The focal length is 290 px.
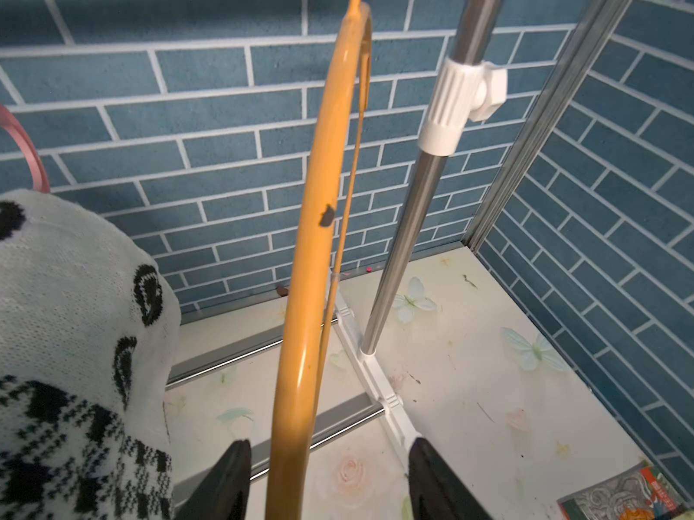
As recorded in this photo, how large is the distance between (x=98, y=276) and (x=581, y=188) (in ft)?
2.14

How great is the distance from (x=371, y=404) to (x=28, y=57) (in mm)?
521

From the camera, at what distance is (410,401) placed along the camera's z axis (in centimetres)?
46.2

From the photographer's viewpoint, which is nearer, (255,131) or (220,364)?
(255,131)

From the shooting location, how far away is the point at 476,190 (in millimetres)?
637

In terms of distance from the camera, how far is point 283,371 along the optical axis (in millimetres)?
66

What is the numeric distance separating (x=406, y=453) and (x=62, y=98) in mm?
546

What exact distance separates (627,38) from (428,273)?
0.42 meters

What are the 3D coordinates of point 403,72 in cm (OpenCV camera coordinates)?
(7.2, -22.6, 39.6)

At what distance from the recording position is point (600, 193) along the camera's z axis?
1.617 feet

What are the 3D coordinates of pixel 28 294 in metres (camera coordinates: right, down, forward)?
(-0.141, 0.014, 0.119)

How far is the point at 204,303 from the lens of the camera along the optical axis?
51.4cm

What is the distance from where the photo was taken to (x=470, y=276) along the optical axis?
65.6 cm

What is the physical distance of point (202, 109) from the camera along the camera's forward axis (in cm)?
31.5

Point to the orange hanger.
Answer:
(315, 233)

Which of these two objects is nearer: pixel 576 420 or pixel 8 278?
pixel 8 278

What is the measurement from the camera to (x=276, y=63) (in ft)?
1.03

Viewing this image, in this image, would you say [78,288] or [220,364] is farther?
[220,364]
